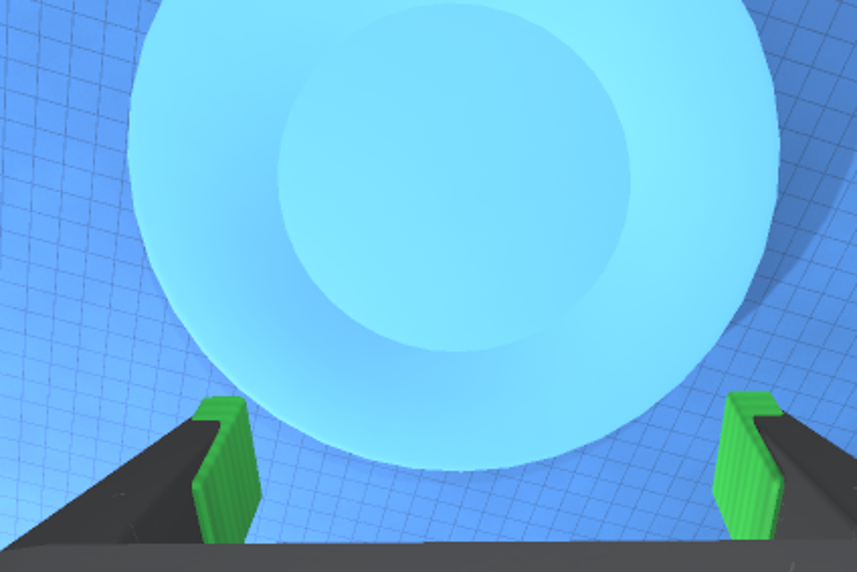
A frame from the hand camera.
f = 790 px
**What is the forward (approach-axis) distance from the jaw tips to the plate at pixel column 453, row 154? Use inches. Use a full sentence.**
Along the gripper's pointing direction, the plate at pixel column 453, row 154 lies ahead of the fingertips by 7.0 inches.

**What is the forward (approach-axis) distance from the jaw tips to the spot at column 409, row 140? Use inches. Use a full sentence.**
Along the gripper's pointing direction, the spot at column 409, row 140 lies ahead of the fingertips by 7.0 inches.

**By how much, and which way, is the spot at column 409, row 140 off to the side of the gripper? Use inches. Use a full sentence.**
Lining my fingers up with the spot at column 409, row 140 takes a sideways move of 1.0 inches left.

